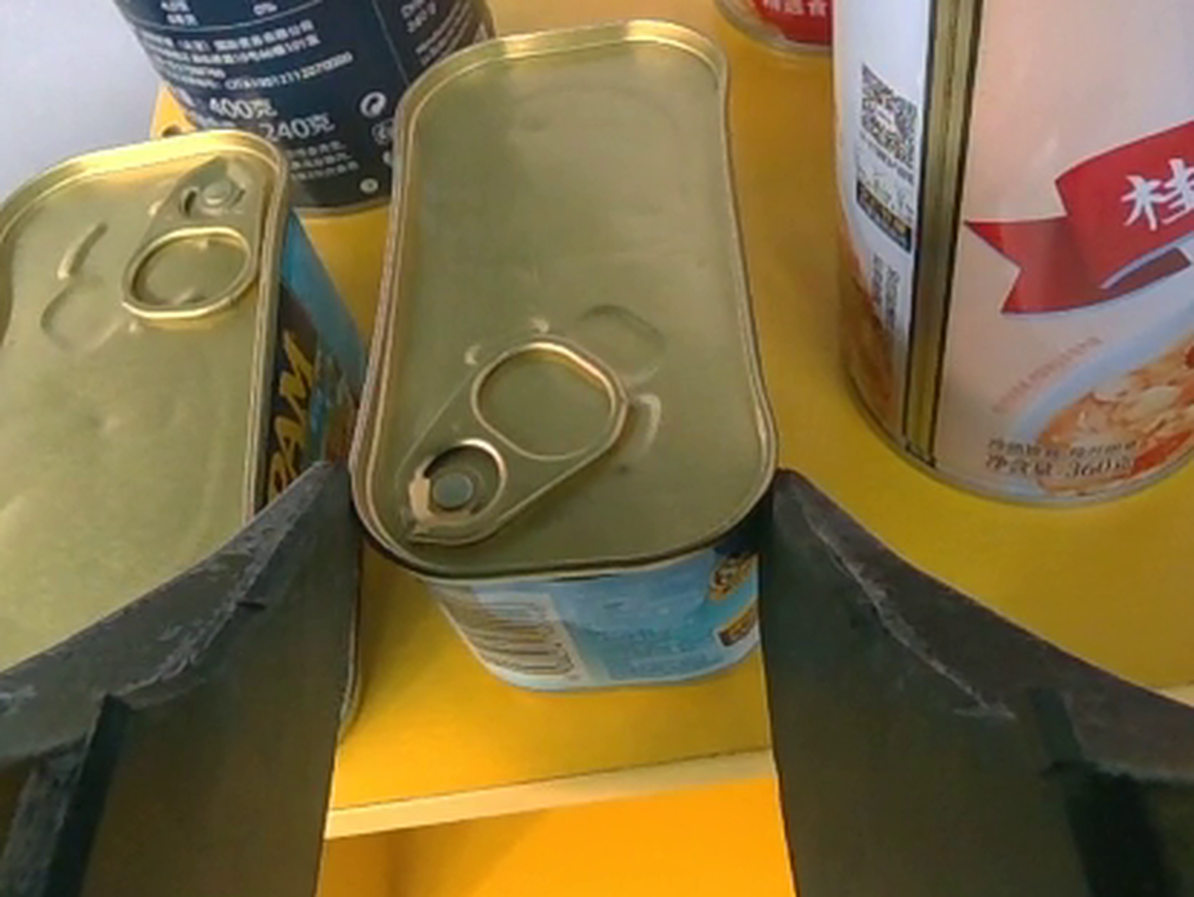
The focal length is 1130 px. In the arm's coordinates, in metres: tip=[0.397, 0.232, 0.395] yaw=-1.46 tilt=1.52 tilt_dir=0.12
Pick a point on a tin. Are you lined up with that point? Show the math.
Tin: at (569, 436)
Where the gripper would land if lowered vertically: (560, 490)
Error right in the picture ≈ 0.002 m
Error up in the picture ≈ 0.006 m
Picture right, in the arm's axes = (cos(yaw), sin(yaw)) = (cos(-1.46), sin(-1.46)) = (0.111, -0.994)
Picture up, in the arm's axes = (-sin(yaw), cos(yaw)) = (0.994, 0.111)
Move = error right × picture right + error up × picture up = 0.002 × (0.111, -0.994) + 0.006 × (0.994, 0.111) = (0.006, -0.001) m
Target = tip + move = (0.397, 0.232) + (0.006, -0.001) = (0.403, 0.231) m
Distance to move = √(0.006² + (-0.001)²) = 0.006 m
Lined up (within 0.02 m)? 0.006 < 0.02, so yes
